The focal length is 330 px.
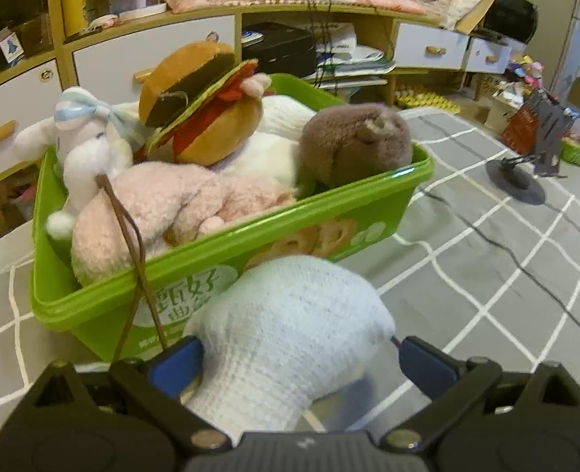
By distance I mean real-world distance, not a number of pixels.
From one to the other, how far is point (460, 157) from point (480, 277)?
0.187 m

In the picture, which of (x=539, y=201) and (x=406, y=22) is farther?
(x=406, y=22)

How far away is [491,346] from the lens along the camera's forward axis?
171 millimetres

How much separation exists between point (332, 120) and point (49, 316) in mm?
179

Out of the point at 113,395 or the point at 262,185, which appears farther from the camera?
the point at 262,185

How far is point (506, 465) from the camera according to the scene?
0.134 feet

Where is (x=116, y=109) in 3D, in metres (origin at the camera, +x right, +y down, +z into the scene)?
(-0.122, -0.091, 0.198)

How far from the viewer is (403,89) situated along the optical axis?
49.11 inches

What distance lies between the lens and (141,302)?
13.7 cm

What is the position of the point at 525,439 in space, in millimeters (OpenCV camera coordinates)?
(49, 41, 46)

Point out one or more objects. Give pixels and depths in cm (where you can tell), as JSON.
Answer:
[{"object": "brown plush", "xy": [356, 145], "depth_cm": 17.7}, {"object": "green basket", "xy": [343, 220]}, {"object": "burger plush", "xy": [205, 105], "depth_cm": 16.4}, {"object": "pink plush", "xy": [156, 220], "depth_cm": 14.6}, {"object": "pale blue knitted sock", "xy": [290, 340]}, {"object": "black phone stand", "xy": [520, 176], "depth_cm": 32.1}]

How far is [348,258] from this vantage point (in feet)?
0.719

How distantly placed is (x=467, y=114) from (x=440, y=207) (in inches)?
51.92

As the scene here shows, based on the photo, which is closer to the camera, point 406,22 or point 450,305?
point 450,305

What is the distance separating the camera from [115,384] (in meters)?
0.076

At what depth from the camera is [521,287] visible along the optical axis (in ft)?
0.682

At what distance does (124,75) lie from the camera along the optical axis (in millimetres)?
564

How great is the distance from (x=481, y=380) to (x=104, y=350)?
0.562 ft
